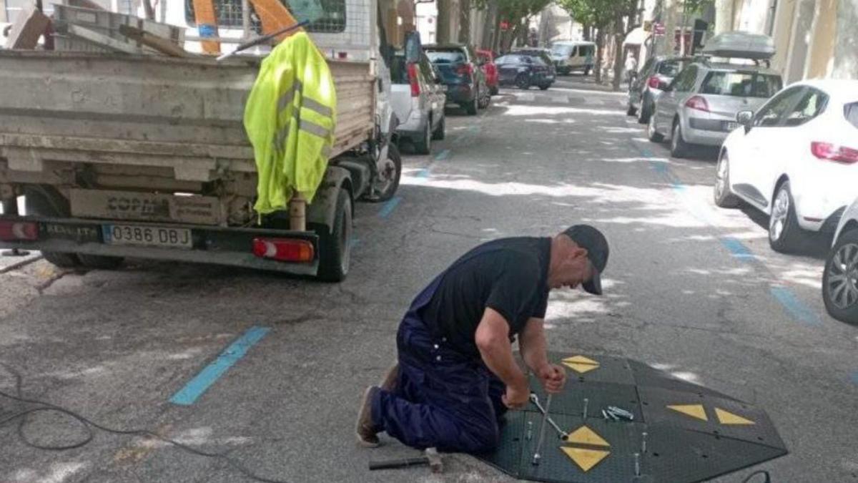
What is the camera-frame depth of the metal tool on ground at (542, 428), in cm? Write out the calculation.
Opposite edges: (551, 392), (535, 465)
True size across the line of sight ~ 35.3 cm
Apparent size = sqrt((551 - 535)**2 + (465 - 392)**2) = 75 px
Focal length ~ 770 px
Distance from the camera = focal length * true size / apparent size = 770 * 35.3 / 75 = 362.4 cm
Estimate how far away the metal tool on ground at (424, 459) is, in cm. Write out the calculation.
Opposite edges: (369, 462), (443, 464)
True size across the line of sight ~ 33.5 cm
Apparent size = sqrt((443 - 369)**2 + (464 - 462)**2) = 74 px
Distance from the camera = focal length * true size / apparent size = 770 * 33.5 / 74 = 348.6 cm
